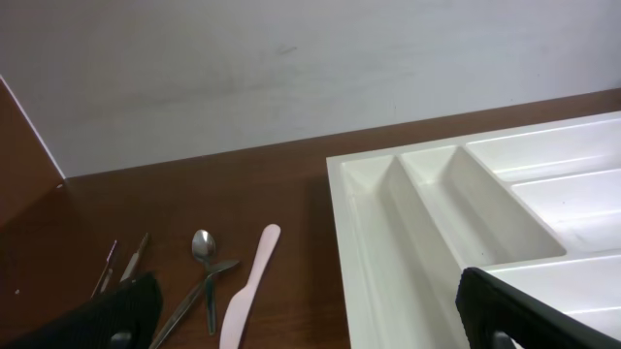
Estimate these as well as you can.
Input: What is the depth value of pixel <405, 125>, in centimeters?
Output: Pixel <405, 125> sits about 60.1 cm away.
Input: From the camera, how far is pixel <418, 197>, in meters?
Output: Roughly 0.366 m.
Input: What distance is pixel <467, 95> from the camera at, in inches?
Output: 23.3 in, roughly.
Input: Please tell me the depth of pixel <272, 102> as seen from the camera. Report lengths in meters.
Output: 0.588 m.
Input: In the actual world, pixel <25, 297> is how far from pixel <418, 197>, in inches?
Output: Looks like 18.6 in.
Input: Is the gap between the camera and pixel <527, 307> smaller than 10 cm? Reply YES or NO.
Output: YES
